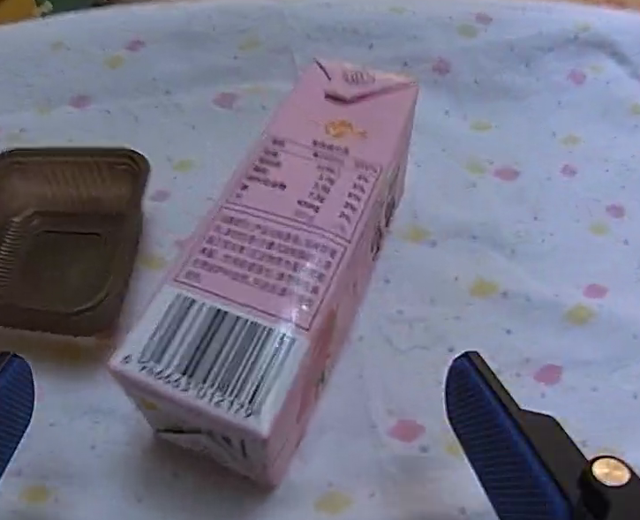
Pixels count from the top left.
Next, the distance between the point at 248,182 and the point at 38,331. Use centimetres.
Roughly 9.2 cm
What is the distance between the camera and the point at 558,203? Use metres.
Roughly 0.198 m
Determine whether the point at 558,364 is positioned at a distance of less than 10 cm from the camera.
No
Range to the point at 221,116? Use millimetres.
Roughly 225 mm
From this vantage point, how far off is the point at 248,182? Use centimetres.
Roughly 14.1 cm
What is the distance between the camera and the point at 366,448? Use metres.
Roughly 0.147 m
